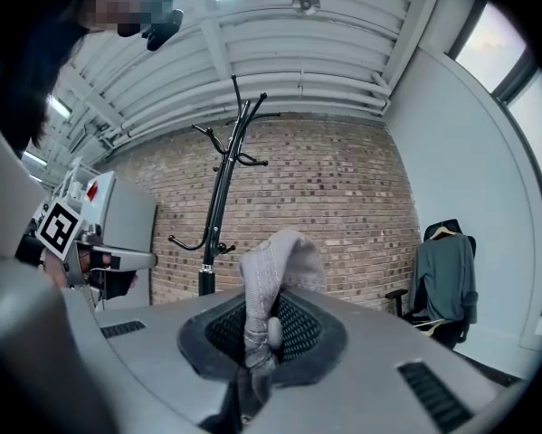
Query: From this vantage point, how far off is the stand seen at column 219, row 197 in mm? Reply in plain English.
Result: Approximately 410 millimetres.
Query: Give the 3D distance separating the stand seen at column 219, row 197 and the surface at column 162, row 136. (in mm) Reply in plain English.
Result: Approximately 1988 millimetres.
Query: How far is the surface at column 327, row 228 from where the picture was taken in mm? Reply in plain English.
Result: Somewhere near 1047 millimetres.
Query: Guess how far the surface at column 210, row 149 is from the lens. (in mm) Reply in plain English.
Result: 1286 millimetres from the camera.
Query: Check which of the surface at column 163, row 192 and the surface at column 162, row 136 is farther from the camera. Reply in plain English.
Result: My answer is the surface at column 162, row 136.
